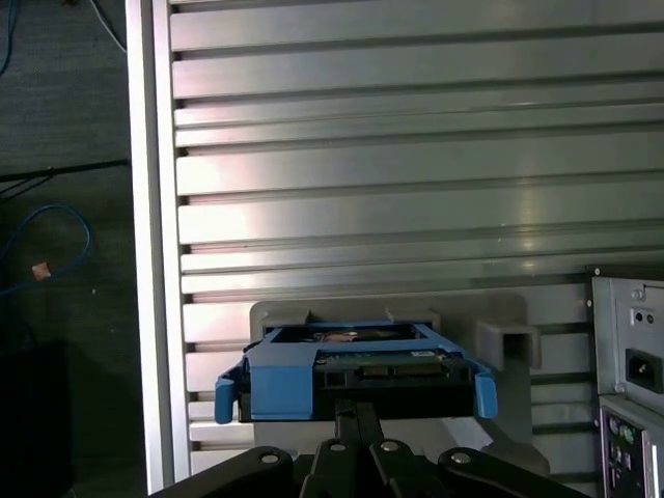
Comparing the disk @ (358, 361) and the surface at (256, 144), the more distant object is the surface at (256, 144).
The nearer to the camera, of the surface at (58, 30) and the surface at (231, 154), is the surface at (231, 154).
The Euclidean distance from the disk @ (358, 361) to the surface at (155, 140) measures 26.2 cm.
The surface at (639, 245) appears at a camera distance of 32.5 cm.
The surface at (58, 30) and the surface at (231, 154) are 126.2 cm apart.
